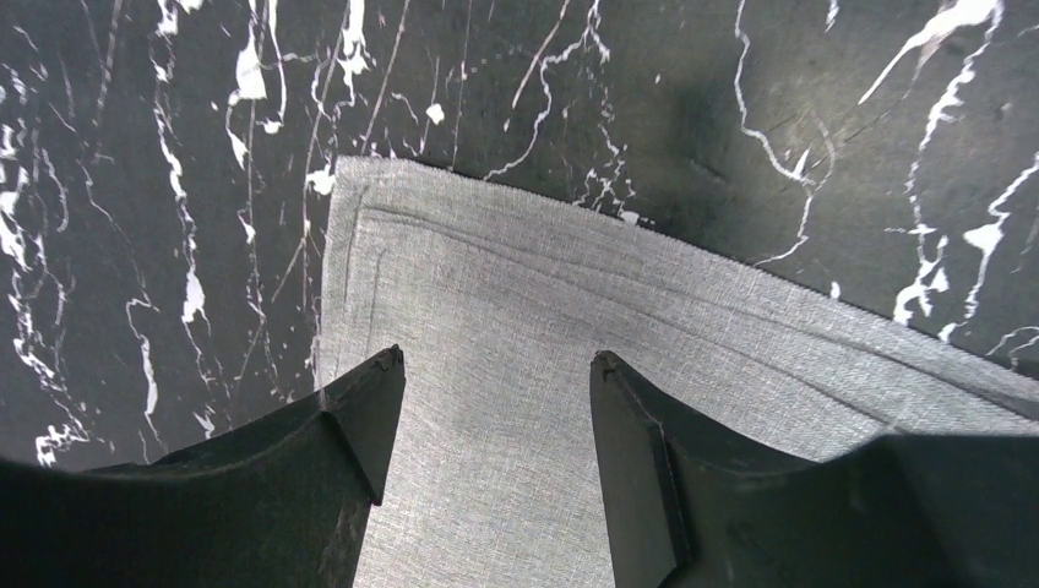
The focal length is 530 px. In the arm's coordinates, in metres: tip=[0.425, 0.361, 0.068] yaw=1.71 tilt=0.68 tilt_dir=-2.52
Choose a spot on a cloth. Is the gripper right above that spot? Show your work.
Cloth: at (482, 275)
Where the gripper would land: (542, 314)
Offset right in the image ≈ -0.023 m
Offset up in the image ≈ 0.013 m
Image right, in the arm's axes = (cos(yaw), sin(yaw)) = (cos(1.71), sin(1.71)) = (-0.139, 0.990)
Image up, in the arm's axes = (-sin(yaw), cos(yaw)) = (-0.990, -0.139)
Move = offset right × image right + offset up × image up = -0.023 × (-0.139, 0.990) + 0.013 × (-0.990, -0.139) = (-0.010, -0.025) m
Target = tip + move = (0.425, 0.361) + (-0.010, -0.025) = (0.415, 0.336) m
Length of the move = √((-0.010)² + (-0.025)²) = 0.027 m
Lined up (within 0.02 m)? 0.027 ≥ 0.02, so no
